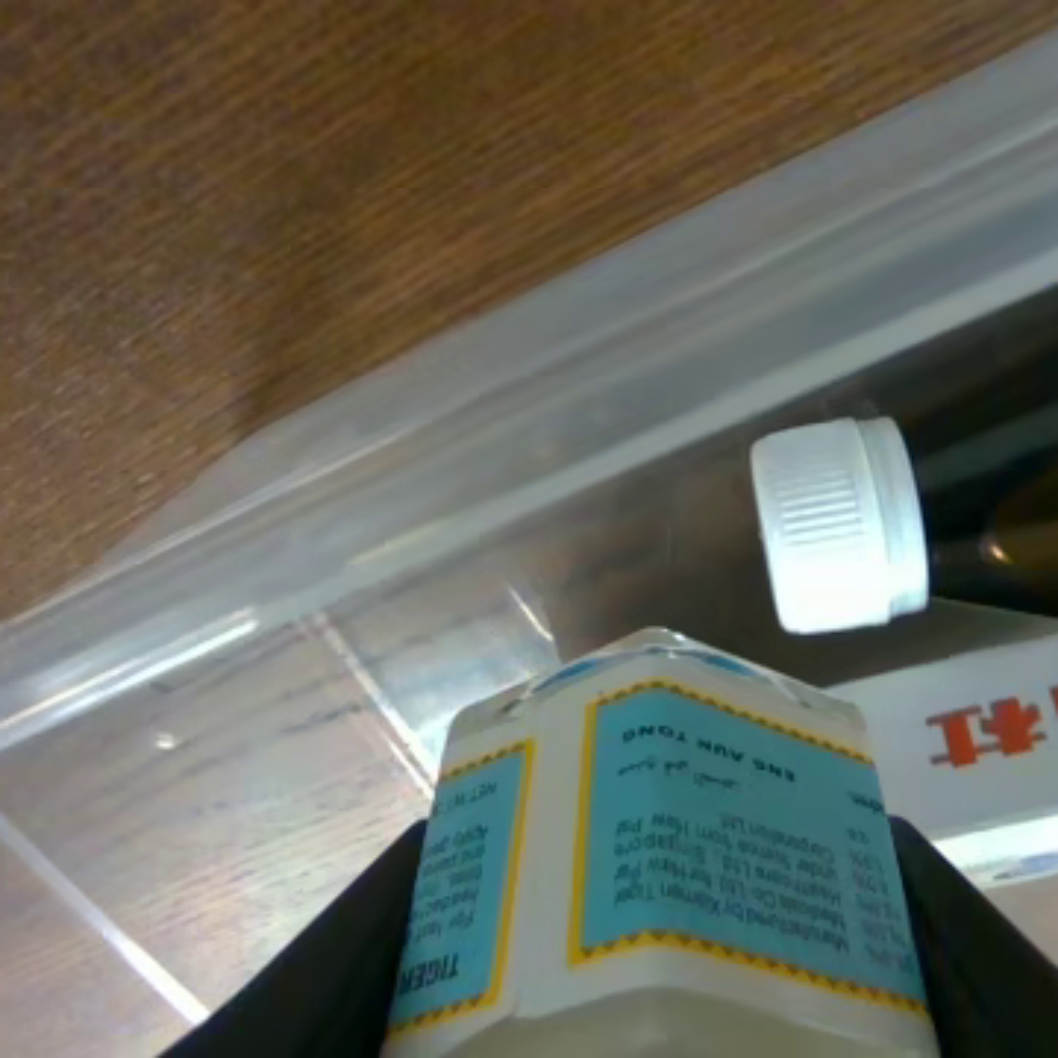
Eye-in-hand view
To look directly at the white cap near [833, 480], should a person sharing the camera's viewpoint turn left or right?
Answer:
right
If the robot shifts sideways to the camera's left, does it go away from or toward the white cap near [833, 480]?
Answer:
away from
